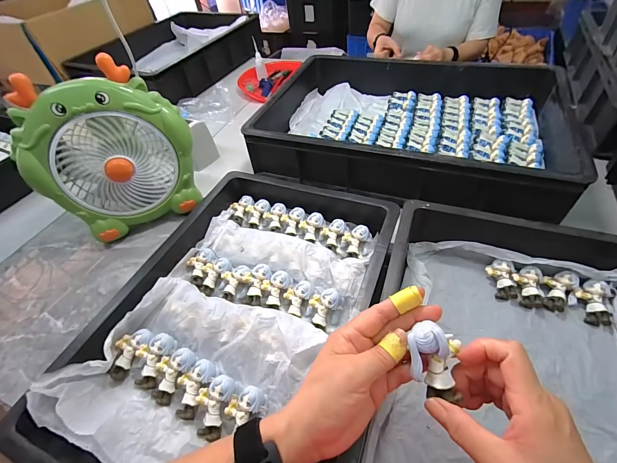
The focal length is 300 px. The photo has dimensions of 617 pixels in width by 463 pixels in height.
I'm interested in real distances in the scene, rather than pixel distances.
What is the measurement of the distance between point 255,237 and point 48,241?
50.1cm

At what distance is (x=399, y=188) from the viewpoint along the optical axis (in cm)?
54.8

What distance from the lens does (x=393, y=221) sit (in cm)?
44.0

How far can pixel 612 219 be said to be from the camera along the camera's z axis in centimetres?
51.3

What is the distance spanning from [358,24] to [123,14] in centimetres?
154.5

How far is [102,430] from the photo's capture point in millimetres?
317

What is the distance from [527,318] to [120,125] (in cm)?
74.5

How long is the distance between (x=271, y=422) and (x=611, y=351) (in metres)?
0.43

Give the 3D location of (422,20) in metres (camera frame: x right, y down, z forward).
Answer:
(0.385, -0.712, 1.025)

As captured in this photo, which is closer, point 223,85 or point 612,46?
point 612,46

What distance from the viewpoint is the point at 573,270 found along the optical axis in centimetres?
42.2

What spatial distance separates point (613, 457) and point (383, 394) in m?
0.27

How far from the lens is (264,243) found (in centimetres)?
47.9

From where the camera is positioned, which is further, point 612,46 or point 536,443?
point 612,46

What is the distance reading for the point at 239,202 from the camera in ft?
1.82

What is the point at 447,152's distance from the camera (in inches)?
24.00

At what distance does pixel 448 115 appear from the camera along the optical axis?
2.264ft

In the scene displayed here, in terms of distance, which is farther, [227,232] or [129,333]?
[227,232]

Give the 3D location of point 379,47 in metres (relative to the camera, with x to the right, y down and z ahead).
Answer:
(0.223, -0.579, 0.957)

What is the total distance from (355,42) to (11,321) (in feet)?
7.74

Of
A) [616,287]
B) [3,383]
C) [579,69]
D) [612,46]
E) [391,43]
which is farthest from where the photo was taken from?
[391,43]

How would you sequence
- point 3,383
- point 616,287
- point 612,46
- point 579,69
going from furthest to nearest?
point 579,69
point 612,46
point 3,383
point 616,287

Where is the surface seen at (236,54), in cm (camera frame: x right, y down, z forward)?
(-26.9, -66.6, 114.2)
